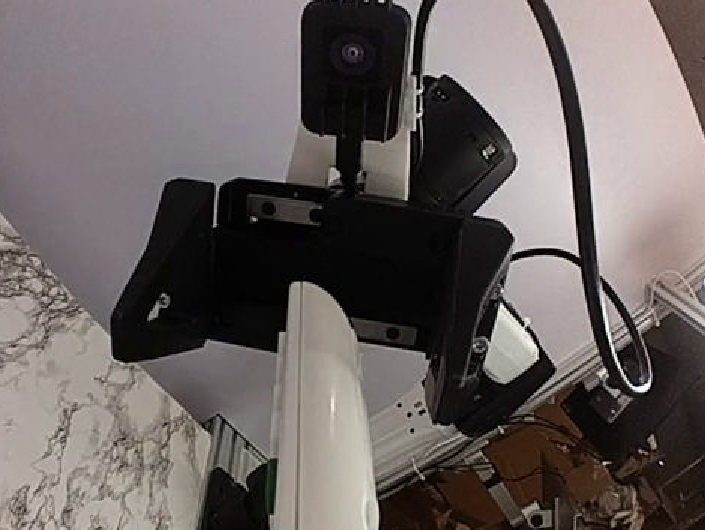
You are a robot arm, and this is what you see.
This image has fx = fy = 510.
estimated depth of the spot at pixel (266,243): 0.200 metres
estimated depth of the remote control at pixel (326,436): 0.091 metres
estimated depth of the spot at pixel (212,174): 0.645 metres
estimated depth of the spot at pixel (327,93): 0.168 metres
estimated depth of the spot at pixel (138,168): 0.630 metres
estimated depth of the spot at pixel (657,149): 0.692 metres
